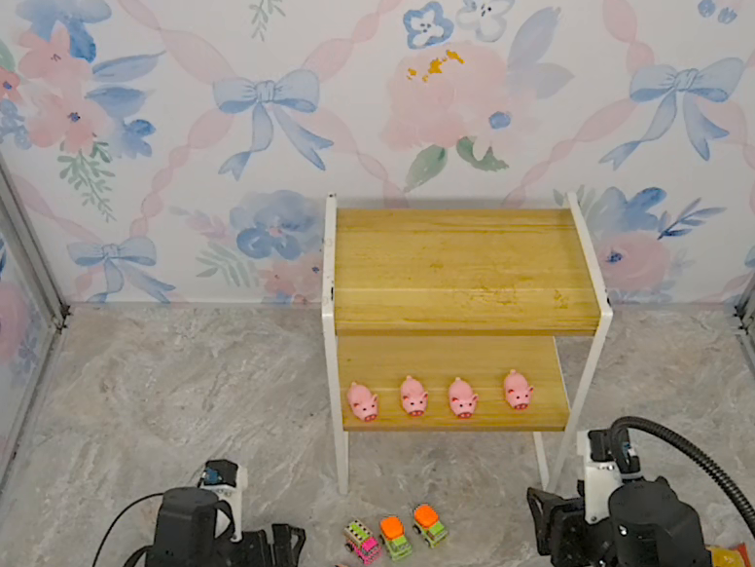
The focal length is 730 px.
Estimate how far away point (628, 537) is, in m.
0.608
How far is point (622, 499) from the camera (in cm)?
62.4
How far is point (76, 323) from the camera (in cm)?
121.9
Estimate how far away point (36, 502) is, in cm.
100.1
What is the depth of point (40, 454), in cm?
105.0
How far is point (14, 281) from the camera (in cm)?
114.6
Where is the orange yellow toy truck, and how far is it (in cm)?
(426, 524), 94.6 cm
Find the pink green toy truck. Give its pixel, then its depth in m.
(360, 541), 0.930 m
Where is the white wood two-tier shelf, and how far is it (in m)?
(436, 319), 0.762 m
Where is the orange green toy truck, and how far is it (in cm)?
(392, 533), 93.6 cm
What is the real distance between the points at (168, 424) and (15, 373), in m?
0.286
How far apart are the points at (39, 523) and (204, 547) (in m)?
0.364
